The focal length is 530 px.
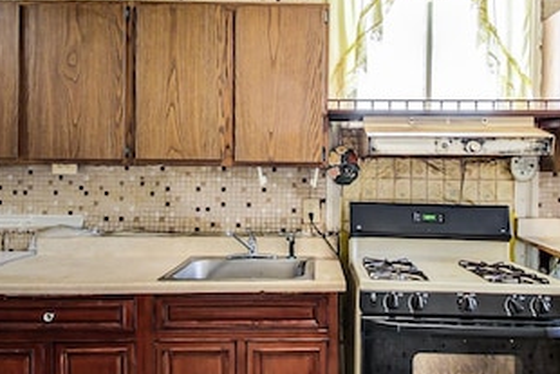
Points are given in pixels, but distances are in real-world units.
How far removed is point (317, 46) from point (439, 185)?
36.3 inches

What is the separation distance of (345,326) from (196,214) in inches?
39.2

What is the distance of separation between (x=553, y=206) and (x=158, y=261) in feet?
6.53

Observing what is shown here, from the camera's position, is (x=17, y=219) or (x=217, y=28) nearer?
(x=217, y=28)

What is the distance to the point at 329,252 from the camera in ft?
8.55

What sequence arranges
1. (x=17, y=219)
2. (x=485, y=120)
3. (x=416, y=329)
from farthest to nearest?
(x=17, y=219)
(x=485, y=120)
(x=416, y=329)

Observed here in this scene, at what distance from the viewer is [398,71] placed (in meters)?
2.60

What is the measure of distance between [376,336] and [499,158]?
120cm

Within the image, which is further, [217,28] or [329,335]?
[217,28]

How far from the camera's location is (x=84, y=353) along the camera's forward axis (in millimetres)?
2227

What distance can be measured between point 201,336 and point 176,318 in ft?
0.40

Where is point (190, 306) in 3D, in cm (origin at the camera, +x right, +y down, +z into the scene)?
(-34, 47, 217)

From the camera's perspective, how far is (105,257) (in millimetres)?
2754

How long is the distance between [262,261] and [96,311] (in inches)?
29.8

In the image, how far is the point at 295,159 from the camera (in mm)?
2463

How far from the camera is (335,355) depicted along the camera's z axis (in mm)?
2092

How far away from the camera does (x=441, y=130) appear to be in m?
2.25

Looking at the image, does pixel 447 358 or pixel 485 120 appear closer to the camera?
pixel 447 358

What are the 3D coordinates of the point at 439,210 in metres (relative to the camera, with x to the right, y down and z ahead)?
(0.79, 0.12, 2.48)

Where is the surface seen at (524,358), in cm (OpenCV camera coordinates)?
(90, 63, 181)

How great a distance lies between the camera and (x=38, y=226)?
2.94 meters

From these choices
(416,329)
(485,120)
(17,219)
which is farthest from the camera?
(17,219)

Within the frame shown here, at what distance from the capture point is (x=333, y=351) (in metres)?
2.09
